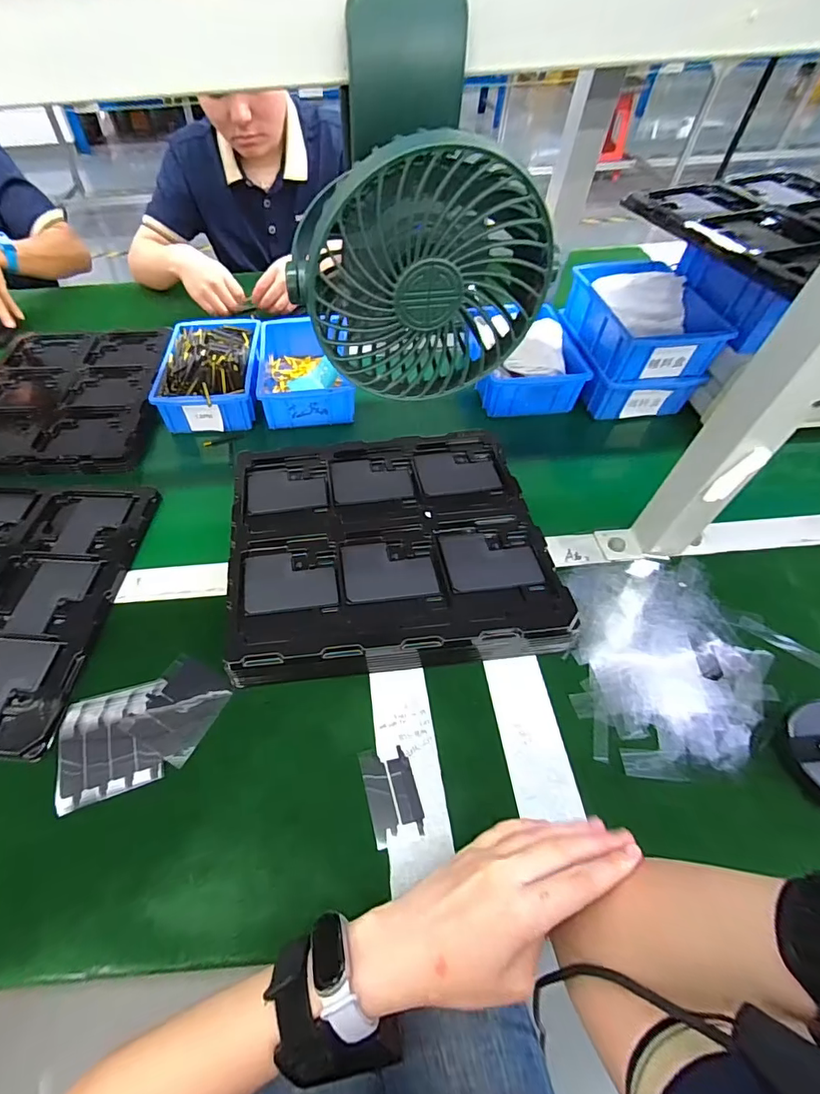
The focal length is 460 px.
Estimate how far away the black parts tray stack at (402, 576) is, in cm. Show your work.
Endpoints: (225, 644), (576, 605)
Real size: about 39.0 cm
Apparent size = sqrt((576 - 225)^2 + (644 - 605)^2) = 353 px
Depth = focal length * real size / apparent size = 460 * 39.0 / 353 = 50.8 cm
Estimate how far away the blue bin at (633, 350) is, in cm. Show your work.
Endpoints: (566, 328), (734, 329)
Real size: about 23.8 cm
Apparent size = sqrt((734 - 566)^2 + (329 - 328)^2) = 168 px
Depth = focal length * real size / apparent size = 460 * 23.8 / 168 = 65.2 cm
